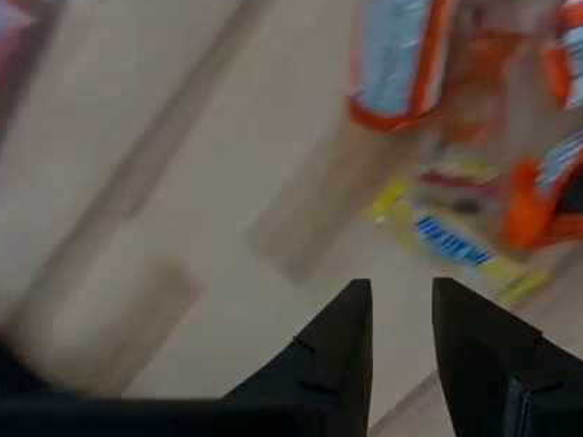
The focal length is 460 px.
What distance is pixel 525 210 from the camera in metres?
0.141

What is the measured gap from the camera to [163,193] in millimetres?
200

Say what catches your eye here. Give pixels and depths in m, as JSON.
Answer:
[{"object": "yellow sweet", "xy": [456, 237], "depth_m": 0.153}]

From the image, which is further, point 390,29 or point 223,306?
point 223,306

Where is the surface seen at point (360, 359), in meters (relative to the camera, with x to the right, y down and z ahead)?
(0.011, 0.022, 0.073)

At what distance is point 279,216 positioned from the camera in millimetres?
185

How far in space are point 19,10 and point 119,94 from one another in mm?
44

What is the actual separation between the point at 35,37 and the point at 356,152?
13.9 centimetres

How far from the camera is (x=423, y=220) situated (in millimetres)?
158

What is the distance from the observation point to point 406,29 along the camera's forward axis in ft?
0.438

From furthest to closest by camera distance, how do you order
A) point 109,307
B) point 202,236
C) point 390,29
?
point 109,307 → point 202,236 → point 390,29

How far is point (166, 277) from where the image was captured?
0.209 metres

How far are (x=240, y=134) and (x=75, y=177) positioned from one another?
0.263 feet

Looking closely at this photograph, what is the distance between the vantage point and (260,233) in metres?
0.189

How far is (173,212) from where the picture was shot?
20.0 centimetres

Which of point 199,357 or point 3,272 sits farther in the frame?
point 3,272

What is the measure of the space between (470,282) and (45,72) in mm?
191

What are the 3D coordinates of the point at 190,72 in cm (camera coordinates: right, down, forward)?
(-3.8, -5.6, 18.3)
